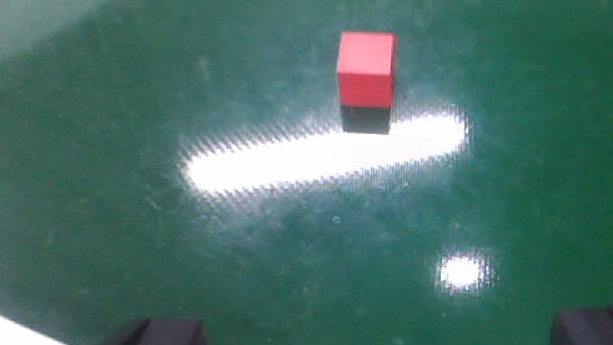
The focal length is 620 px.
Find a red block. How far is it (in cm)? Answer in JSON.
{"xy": [365, 65], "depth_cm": 39.3}
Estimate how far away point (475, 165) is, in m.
0.39
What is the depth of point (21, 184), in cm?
39.0
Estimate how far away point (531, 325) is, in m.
0.34
